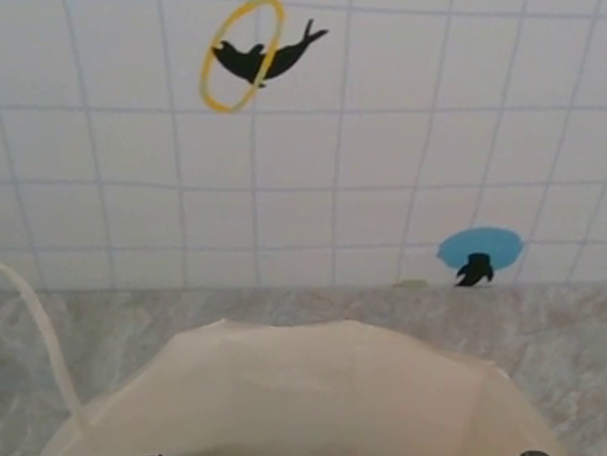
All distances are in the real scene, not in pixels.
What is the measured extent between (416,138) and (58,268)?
37.8cm

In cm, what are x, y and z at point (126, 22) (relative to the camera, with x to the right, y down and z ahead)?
(-13.7, -16.0, 52.8)

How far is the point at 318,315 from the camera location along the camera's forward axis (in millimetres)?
646

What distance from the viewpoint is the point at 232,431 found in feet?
1.028

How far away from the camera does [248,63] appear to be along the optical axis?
55.2cm

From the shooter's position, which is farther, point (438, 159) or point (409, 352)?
point (438, 159)

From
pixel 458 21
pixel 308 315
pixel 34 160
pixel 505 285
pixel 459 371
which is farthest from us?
pixel 505 285

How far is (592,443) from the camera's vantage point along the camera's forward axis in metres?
0.529

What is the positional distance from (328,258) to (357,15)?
251 mm

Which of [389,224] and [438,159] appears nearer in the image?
[438,159]

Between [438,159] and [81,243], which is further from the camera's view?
[81,243]

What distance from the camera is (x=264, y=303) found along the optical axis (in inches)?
25.92

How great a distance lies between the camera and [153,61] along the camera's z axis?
0.548 metres

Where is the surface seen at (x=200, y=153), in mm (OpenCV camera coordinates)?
(-92, -66, 603)

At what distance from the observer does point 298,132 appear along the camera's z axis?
1.947 feet

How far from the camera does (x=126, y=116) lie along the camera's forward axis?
57.8 centimetres

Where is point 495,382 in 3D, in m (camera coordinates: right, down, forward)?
(0.077, 0.062, 0.258)

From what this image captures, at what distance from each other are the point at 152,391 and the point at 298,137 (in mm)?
371

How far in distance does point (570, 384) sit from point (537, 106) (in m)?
0.252

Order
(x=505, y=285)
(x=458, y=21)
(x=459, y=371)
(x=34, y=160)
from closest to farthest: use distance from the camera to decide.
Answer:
1. (x=459, y=371)
2. (x=458, y=21)
3. (x=34, y=160)
4. (x=505, y=285)

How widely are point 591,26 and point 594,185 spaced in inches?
6.54

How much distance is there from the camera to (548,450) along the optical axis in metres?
0.238

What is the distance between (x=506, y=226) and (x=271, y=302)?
0.825 feet
